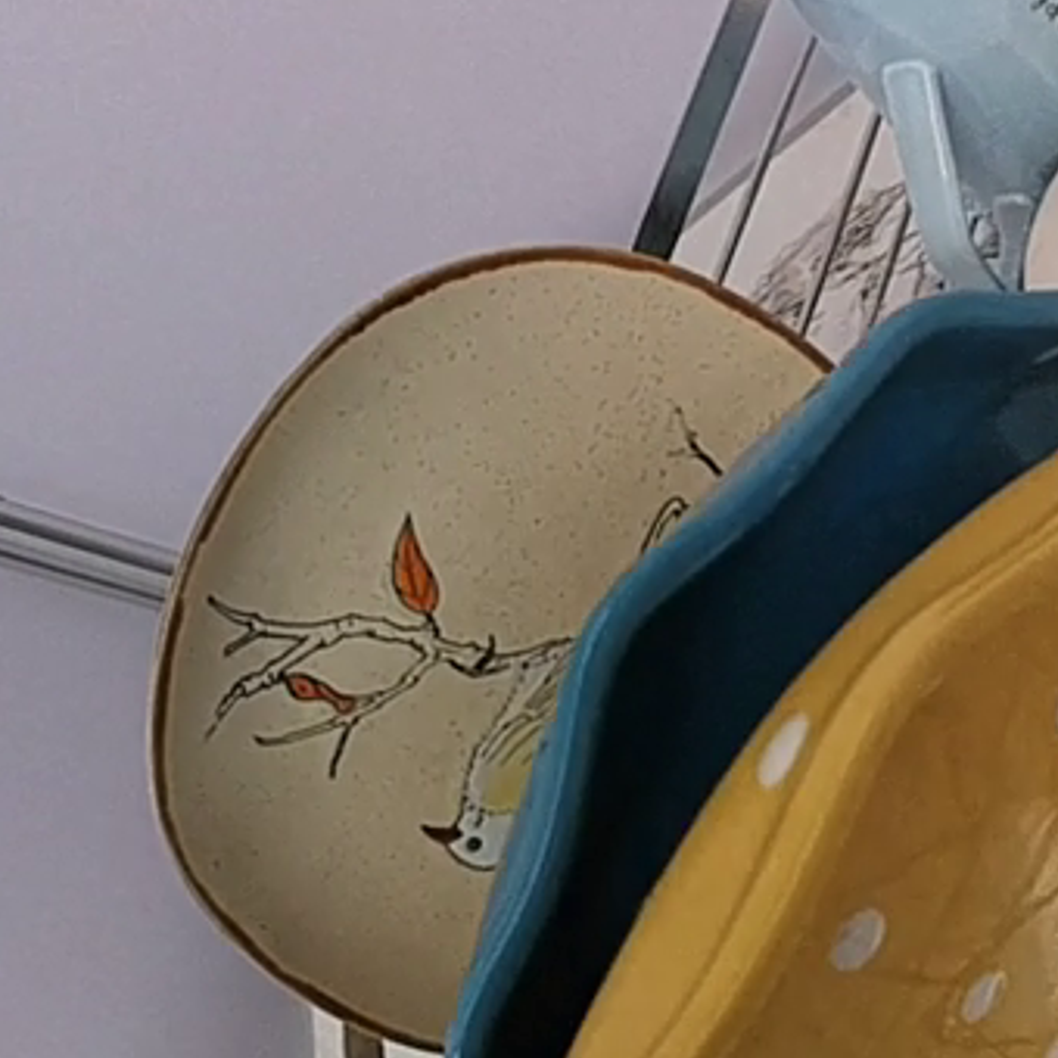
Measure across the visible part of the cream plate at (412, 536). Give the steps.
True size: about 16.8 cm
Edge pixels: (231, 932), (621, 256)
Size in pixels = sqrt((621 - 231)^2 + (932 - 256)^2) = 780 px
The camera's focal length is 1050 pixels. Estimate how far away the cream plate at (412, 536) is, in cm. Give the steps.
Depth = focal length * true size / size in pixels = 1050 * 16.8 / 780 = 22.6 cm
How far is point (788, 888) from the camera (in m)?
0.076
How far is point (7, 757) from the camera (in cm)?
54.7
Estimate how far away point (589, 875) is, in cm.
10.9
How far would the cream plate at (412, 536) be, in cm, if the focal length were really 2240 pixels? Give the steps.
Depth = focal length * true size / size in pixels = 2240 * 16.8 / 780 = 48.2 cm
